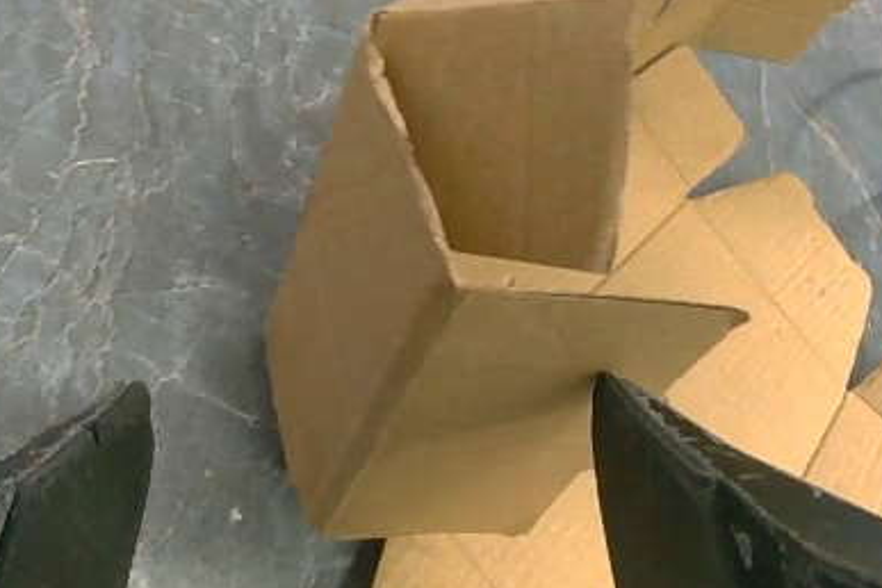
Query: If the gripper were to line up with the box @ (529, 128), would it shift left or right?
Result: right
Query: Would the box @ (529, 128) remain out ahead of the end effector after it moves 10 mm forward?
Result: yep
